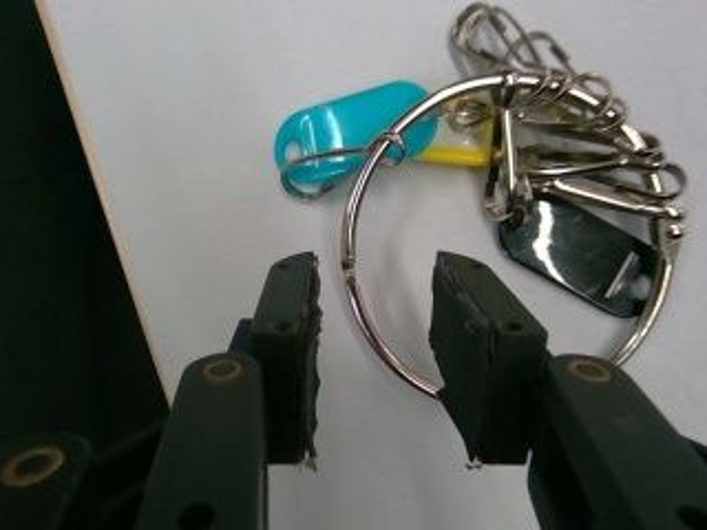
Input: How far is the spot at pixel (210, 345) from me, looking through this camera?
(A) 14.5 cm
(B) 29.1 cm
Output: A
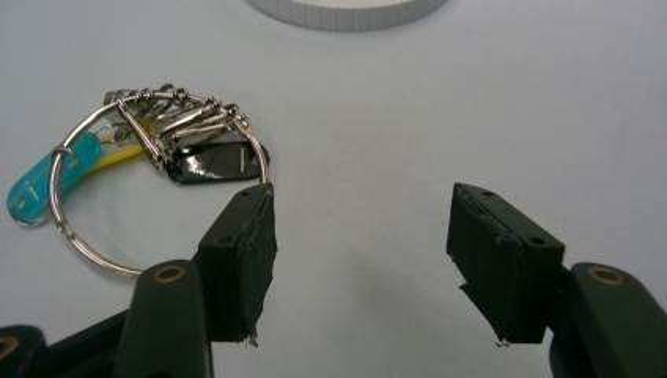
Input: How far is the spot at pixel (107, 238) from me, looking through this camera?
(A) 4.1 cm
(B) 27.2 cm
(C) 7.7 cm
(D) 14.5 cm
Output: D
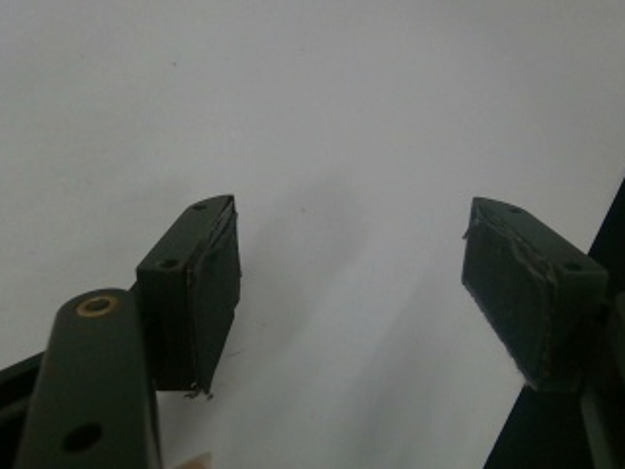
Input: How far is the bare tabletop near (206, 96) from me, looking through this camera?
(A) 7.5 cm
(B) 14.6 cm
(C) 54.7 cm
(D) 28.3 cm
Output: B
